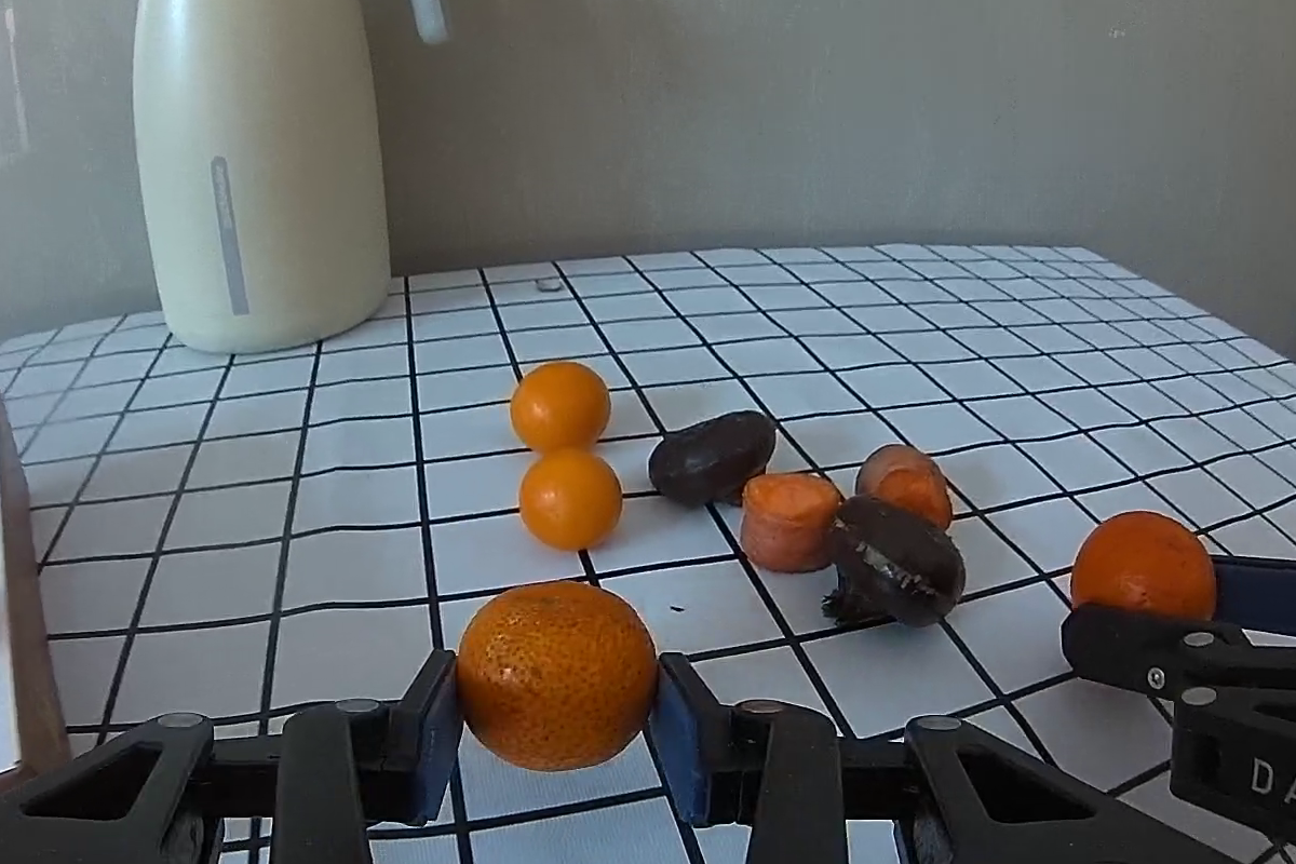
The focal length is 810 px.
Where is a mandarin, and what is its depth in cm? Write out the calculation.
Position in the image: (556, 664)
Endpoints: (548, 583), (565, 769)
Apparent size = sqrt((565 - 548)^2 + (769 - 583)^2) = 187 px
True size: about 3.3 cm
Depth = focal length * true size / apparent size = 810 * 3.3 / 187 = 14.3 cm
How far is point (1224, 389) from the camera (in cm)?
35.1
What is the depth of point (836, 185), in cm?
54.5
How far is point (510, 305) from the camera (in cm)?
44.6
